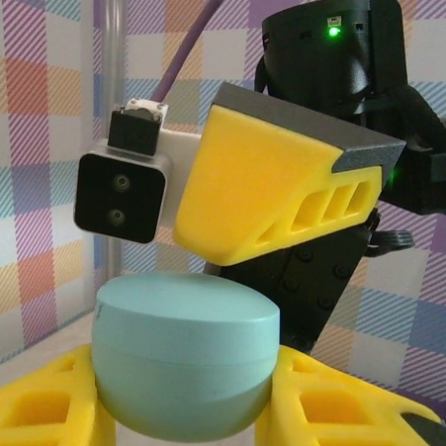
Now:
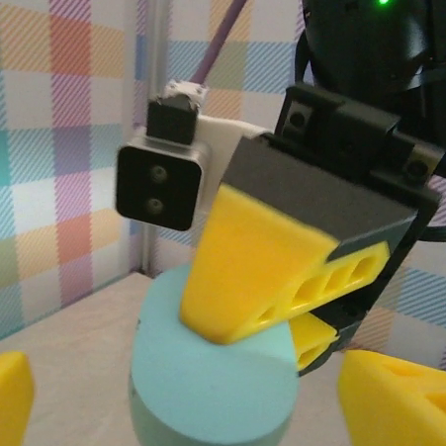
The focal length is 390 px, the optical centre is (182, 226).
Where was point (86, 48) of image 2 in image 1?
[43, 89]
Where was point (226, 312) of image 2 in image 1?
moved
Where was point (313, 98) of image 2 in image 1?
moved
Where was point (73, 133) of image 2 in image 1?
[32, 171]
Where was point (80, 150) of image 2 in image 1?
[40, 188]
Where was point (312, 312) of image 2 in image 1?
hidden
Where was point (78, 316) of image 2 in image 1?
[42, 357]
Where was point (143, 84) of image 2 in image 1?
[102, 120]
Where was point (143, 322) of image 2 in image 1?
moved
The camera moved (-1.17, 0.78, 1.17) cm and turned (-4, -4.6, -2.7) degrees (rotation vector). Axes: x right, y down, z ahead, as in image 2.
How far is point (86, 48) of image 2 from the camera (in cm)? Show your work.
Same point in image 1: (43, 89)
Lens distortion: small
Corrected for the turn = (43, 89) rotated by (4, 4.6, 2.7) degrees = (81, 56)
Disparity in y = 56 - 48 = 8 px, too small to triangulate
Estimated depth ≈ 68.9 cm
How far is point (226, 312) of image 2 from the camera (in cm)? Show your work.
Same point in image 1: it moved, so can't triangulate
Estimated depth ≈ 9.2 cm
